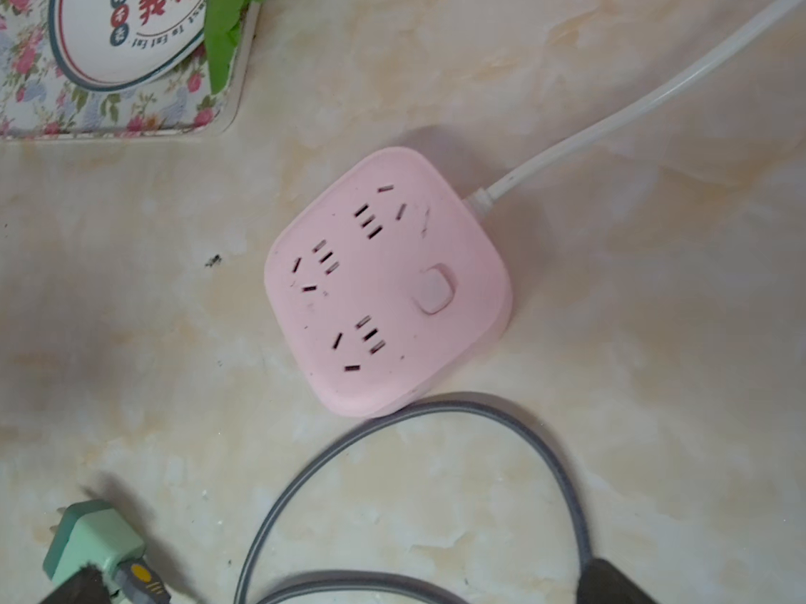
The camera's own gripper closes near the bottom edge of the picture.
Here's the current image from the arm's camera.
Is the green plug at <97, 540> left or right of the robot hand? Left
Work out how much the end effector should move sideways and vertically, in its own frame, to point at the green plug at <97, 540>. Left by 0.136 metres, down by 0.129 metres
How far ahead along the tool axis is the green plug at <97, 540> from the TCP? 0.120 metres
